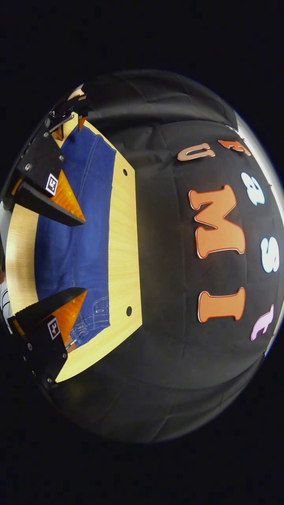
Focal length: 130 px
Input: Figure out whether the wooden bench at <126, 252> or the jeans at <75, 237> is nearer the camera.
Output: jeans
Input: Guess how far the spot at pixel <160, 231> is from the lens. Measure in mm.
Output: 606
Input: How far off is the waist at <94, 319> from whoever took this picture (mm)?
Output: 366
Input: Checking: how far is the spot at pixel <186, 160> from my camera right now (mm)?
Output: 510
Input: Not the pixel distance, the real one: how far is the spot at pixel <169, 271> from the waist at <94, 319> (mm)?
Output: 414
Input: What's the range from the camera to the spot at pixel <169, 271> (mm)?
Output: 563
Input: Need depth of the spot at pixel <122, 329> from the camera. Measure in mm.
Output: 523
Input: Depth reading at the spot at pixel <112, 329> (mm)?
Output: 456
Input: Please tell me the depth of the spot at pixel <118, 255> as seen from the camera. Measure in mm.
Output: 555
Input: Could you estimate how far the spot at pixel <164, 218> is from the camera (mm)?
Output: 594
